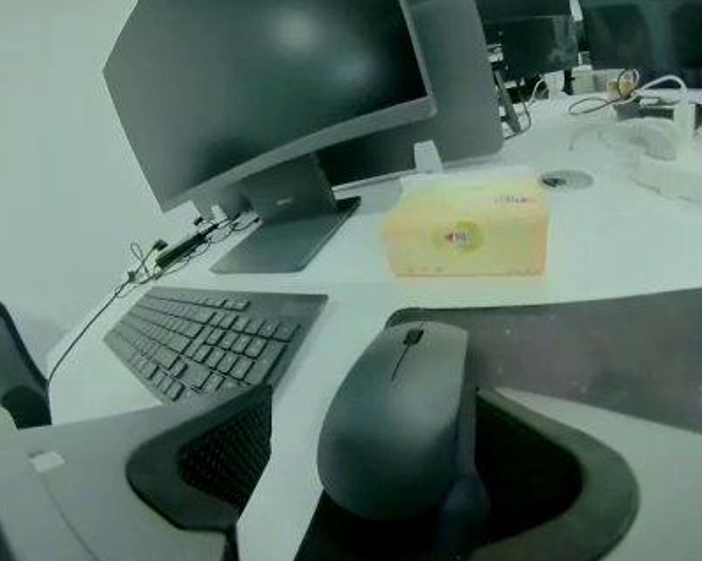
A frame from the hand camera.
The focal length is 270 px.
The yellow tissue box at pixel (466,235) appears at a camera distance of 17.1 cm.
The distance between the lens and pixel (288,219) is 43.7 cm.
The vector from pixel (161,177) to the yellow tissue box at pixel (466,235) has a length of 50.6 cm.
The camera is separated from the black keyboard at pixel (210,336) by 23.3 cm.
